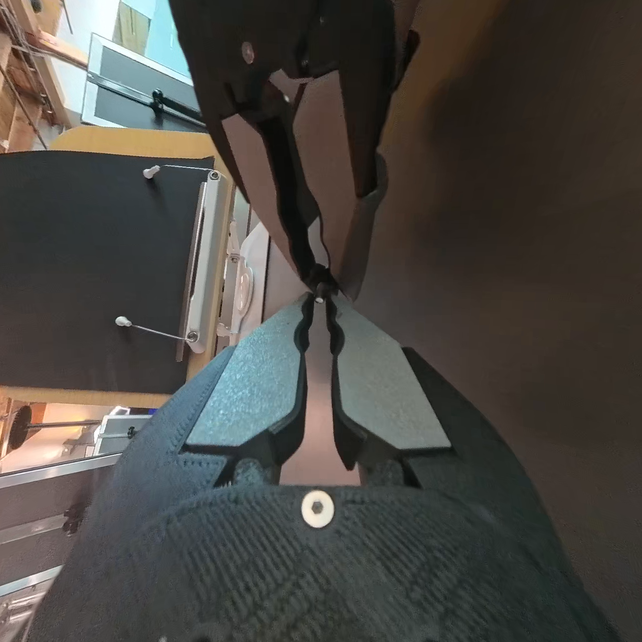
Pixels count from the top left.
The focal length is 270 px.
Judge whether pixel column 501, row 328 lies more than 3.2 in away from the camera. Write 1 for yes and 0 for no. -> 1
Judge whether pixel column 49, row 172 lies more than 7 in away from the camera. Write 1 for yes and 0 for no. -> 1
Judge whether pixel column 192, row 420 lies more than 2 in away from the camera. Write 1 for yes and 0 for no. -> 1
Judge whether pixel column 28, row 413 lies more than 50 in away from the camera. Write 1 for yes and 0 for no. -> 1
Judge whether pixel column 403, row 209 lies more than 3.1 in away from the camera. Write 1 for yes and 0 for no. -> 1
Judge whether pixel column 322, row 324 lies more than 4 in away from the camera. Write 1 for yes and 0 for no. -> 1
